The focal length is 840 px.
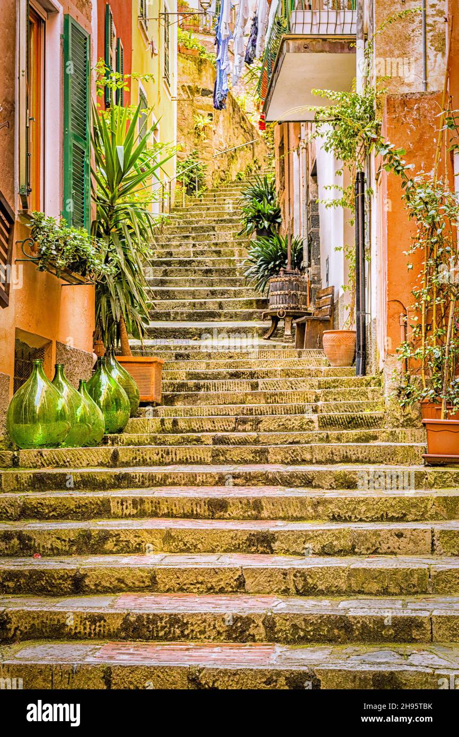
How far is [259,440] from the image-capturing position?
5.80 m

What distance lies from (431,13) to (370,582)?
461 cm

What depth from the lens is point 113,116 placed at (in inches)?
275

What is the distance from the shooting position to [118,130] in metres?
7.02

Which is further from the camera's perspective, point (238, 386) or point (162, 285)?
point (162, 285)

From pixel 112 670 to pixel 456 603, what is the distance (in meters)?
1.53

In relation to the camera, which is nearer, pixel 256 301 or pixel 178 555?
pixel 178 555

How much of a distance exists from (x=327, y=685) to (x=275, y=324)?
674 cm

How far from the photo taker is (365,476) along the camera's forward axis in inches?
191

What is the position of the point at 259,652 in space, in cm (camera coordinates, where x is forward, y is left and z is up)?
(346, -12, -116)

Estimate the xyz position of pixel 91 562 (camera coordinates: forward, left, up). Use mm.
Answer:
(4039, 660, -929)

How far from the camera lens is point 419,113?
19.8 feet

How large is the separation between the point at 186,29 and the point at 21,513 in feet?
67.8

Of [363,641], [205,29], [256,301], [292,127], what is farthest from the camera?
[205,29]

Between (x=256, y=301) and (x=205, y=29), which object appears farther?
(x=205, y=29)

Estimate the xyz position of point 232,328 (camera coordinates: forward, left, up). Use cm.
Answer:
(963, -3, 46)

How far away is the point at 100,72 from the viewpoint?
7699 millimetres

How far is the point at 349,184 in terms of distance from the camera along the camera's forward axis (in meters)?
8.85

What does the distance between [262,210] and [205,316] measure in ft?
12.2

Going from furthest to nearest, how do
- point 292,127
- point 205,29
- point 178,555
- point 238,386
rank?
point 205,29 > point 292,127 > point 238,386 > point 178,555

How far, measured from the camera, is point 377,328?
669 cm

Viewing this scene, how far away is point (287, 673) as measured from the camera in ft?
10.5

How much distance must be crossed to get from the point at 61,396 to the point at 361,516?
198 centimetres
